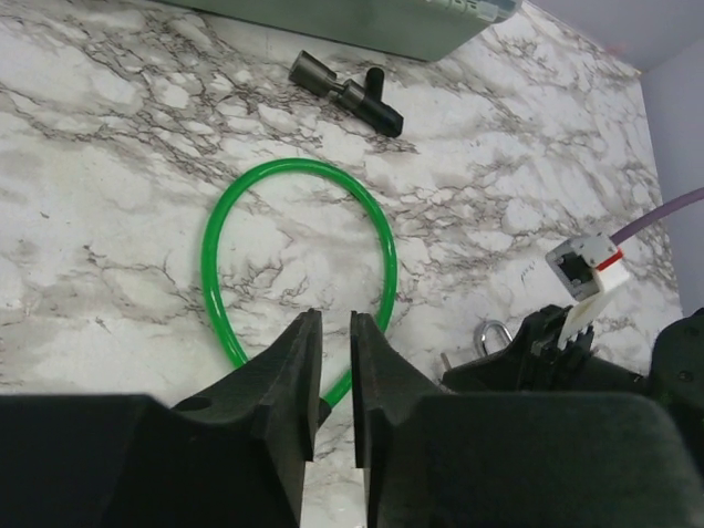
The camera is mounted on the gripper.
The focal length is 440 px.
Is the surface at <420, 331> nearer the camera than the surface at <134, 215>, or is it the reverse? Answer: surface at <134, 215>
How much greater is the camera distance to the surface at <441, 285> than to the surface at <151, 313>, in centimeters? A rough figure will do. Number only. Answer: 14
Camera-to-surface at <348, 448> range, in centimeters? A rough figure will do. Number only. Answer: 37
Which is closer to the camera if you compare the surface at <684, 382> and the surface at <245, 302>? Answer: surface at <684, 382>
